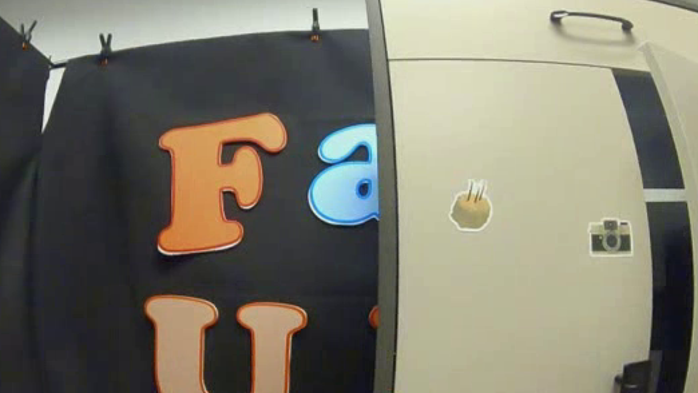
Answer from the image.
Q: What distance separates the shoe cabinet @ column 494, row 19 from the camera, in mm? Number only.
A: 438
Q: Depth to the spot at pixel column 563, row 72, please. Use mm. Number only.
A: 409
Q: Is the spot at pixel column 248, row 175 or the spot at pixel column 514, row 79 the nearer one?
A: spot at pixel column 514, row 79
Q: I need to know: is the spot at pixel column 598, row 103 nearer the camera than the spot at pixel column 114, row 276 is?
A: yes
Q: Estimate the camera's range to the spot at pixel column 638, row 112. Use mm. Number only.
A: 389
Q: What depth would a depth sensor at the camera report for the spot at pixel column 351, row 227, in mm? Number only.
A: 840
Q: In three-dimensional space, how far apart are the shoe cabinet @ column 494, row 19 and the spot at pixel column 563, row 72, in mm? Number only.
A: 105
Q: How far is the spot at pixel column 114, row 276 to the spot at pixel column 248, row 175, in mm? Number only.
A: 383
